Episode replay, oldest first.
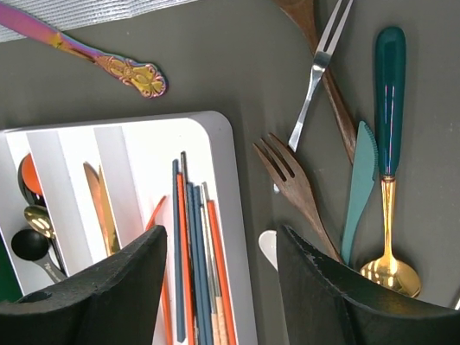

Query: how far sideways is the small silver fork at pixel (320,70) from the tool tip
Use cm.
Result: 6 centimeters right, more or less.
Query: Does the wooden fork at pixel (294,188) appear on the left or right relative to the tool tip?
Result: Right, judging by the image.
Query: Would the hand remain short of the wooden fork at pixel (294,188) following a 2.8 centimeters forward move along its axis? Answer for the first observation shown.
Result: Yes
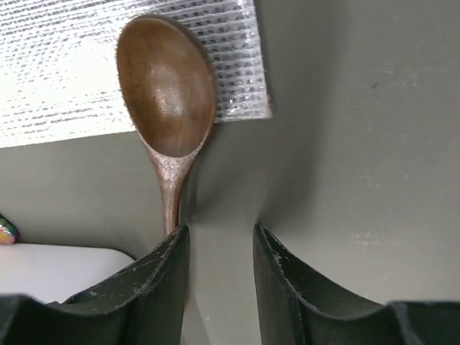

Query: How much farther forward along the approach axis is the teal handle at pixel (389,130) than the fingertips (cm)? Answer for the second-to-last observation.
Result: 7 centimeters from the fingertips.
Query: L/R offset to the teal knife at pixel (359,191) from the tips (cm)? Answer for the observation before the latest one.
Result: My estimate is 9 centimeters right.
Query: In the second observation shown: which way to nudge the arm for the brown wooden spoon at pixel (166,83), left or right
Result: I'm going with left.
